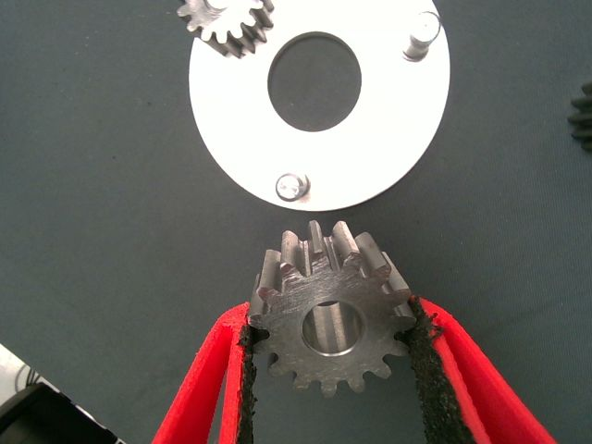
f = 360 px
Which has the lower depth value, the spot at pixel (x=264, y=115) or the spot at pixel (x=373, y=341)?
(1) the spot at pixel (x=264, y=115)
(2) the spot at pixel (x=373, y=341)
(2)
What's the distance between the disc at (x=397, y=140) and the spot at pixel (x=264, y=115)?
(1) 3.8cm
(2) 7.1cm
(2)
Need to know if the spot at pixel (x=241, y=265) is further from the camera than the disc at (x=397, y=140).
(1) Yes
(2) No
(1)
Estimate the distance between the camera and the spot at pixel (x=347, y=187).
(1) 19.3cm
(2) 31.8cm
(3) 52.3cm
(1)
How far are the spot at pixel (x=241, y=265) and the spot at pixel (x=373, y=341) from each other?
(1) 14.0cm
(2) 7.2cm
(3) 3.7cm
(1)
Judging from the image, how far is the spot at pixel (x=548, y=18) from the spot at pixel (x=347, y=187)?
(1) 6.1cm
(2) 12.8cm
(2)
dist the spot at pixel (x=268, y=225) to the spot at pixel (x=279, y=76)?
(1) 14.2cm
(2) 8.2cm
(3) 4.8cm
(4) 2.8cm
(2)
